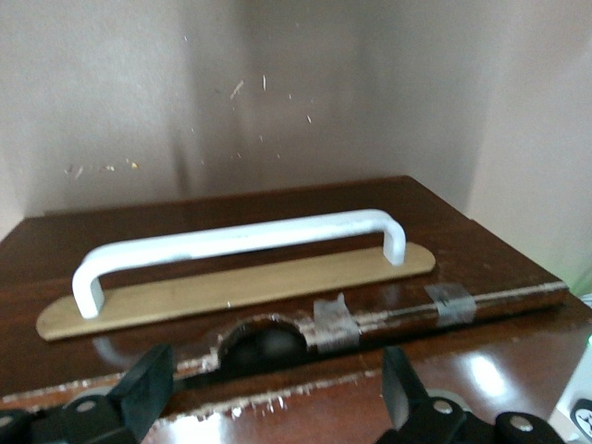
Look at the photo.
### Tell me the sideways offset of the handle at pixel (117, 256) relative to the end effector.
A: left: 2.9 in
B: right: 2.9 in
A

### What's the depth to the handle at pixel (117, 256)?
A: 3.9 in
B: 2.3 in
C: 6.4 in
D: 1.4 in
C

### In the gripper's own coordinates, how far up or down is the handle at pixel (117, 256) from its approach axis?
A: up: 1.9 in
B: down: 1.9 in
A

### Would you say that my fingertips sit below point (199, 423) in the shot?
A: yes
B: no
B

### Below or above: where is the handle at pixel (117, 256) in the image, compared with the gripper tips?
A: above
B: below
A

